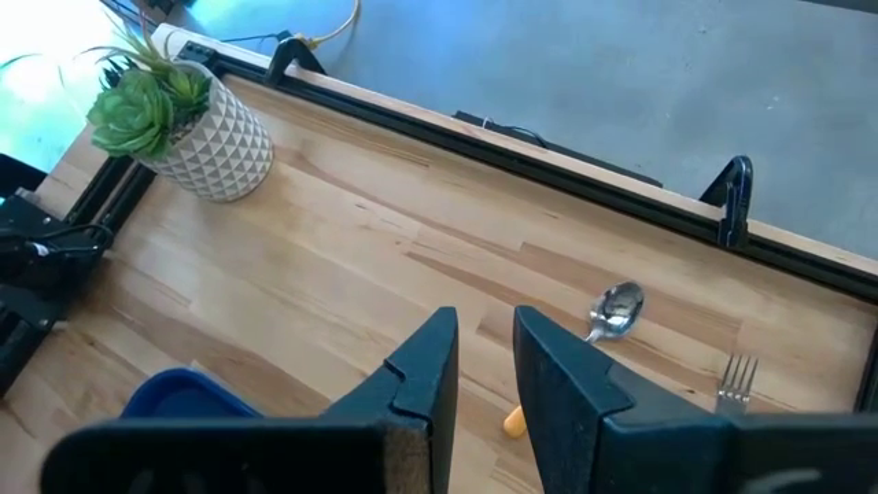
In the image, does the fork at 733,393 appear up or down from the spoon at 613,313?
Down.
Need to move the gripper away from the spoon at 613,313 — which way sideways should it go?
Left.
If a person nudged the fork at 733,393 into line with the gripper, toward which side of the image would they nudge it?
Left.
Quick check: if the gripper pushes 400 mm straight ahead, do the fingertips go beyond the fork at 733,393? Write 1 for yes and 0 for no.
1
